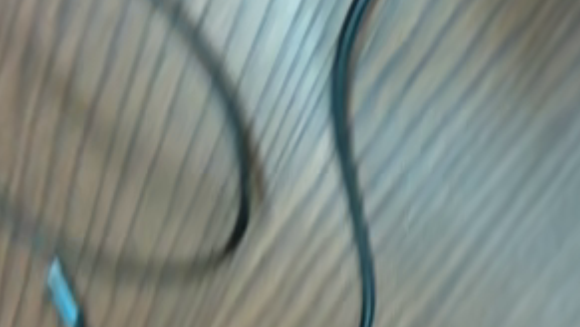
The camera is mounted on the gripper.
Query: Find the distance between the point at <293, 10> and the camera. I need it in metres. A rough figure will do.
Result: roughly 0.23m
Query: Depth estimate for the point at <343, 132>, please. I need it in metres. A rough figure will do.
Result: roughly 0.25m
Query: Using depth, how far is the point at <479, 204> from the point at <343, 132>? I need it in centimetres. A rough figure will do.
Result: roughly 6cm
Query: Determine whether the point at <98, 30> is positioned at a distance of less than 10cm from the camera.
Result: no
